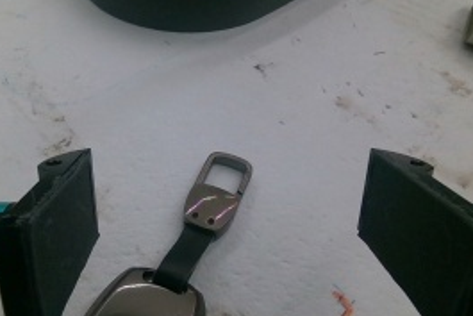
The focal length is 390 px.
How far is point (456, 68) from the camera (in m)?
0.24
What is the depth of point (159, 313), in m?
0.13
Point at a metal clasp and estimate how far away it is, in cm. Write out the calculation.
Pixel: (211, 204)
Edges: (196, 182), (238, 201)
Span in pixels = √((238 - 196)² + (201 - 182)²) = 46 px
Real span ≈ 2.0 cm
Depth = focal length · real span / span in pixels = 390 · 2.0 / 46 = 17.0 cm
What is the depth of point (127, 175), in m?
0.17
